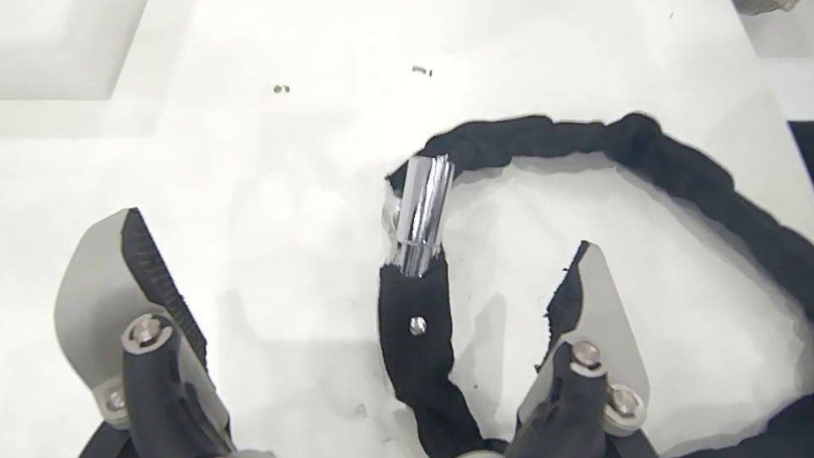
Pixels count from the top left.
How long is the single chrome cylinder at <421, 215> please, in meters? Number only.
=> 0.05
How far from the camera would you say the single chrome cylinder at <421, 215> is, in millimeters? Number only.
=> 155
